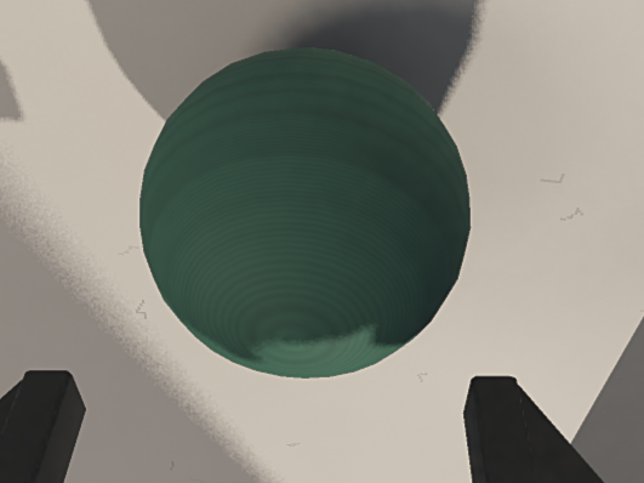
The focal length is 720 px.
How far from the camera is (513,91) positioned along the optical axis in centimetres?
12.2

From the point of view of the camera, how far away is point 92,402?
0.192 metres

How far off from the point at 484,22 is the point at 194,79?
4.9 centimetres

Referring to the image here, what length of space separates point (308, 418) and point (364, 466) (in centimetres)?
2.8

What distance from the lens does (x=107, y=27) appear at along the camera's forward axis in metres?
0.119

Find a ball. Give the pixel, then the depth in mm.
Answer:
(305, 212), 86 mm

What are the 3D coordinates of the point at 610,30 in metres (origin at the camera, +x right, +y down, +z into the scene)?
(0.046, -0.033, 0.113)

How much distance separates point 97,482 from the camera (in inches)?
8.69

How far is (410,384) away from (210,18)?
0.102 meters

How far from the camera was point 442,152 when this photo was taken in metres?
0.096

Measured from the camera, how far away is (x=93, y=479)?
220 millimetres

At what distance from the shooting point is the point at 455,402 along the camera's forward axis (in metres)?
0.183

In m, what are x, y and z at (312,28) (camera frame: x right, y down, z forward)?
(-0.001, -0.034, 0.116)

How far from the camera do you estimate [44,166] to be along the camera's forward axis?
0.457 feet
